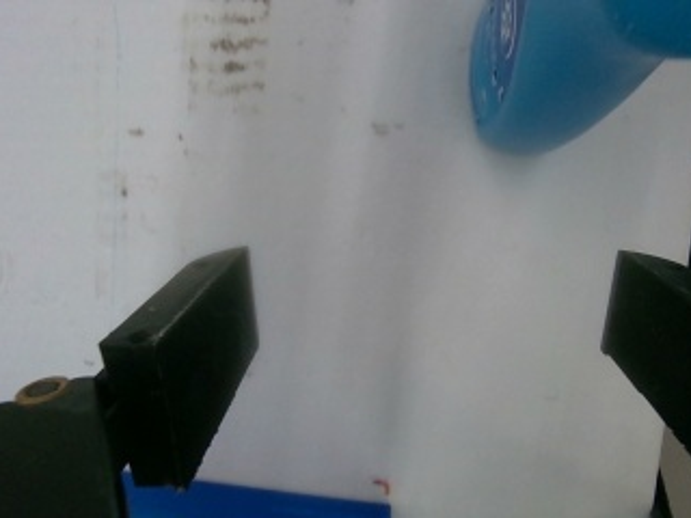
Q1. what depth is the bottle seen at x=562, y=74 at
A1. Around 12.7 cm

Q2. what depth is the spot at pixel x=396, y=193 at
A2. Around 23.8 cm

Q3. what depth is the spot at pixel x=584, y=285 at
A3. Around 23.1 cm

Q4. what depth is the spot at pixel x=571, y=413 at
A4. Around 23.7 cm

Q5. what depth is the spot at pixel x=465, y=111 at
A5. Around 23.1 cm

